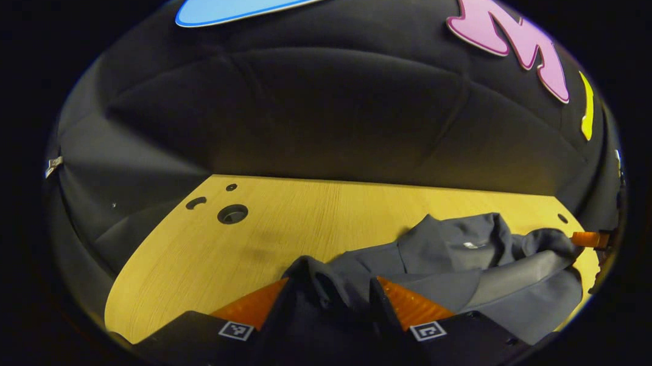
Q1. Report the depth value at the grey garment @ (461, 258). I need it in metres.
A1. 0.191 metres

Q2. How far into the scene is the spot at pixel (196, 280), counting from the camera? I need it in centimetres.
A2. 16.4 centimetres

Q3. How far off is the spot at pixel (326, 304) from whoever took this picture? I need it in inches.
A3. 5.8 inches

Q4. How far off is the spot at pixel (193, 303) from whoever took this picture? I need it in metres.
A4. 0.135 metres

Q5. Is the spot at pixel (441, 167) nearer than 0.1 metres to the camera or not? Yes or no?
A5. No

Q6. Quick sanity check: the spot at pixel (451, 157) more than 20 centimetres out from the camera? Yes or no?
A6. Yes

